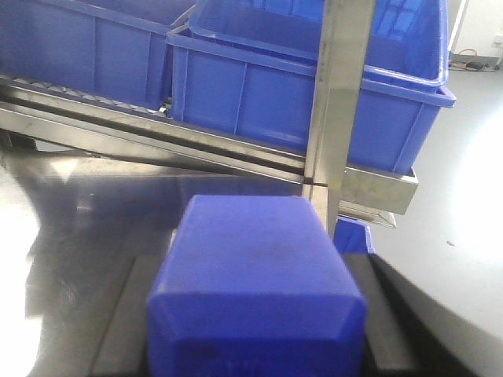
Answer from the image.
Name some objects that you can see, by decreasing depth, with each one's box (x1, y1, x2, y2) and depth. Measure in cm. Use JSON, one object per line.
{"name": "blue plastic crate", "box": [334, 216, 375, 254], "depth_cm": 119.8}
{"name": "blue plastic crate", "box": [189, 0, 448, 93], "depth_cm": 87.1}
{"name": "blue plastic crate", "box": [0, 0, 195, 108], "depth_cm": 71.2}
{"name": "blue plastic crate", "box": [167, 32, 455, 174], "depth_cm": 66.0}

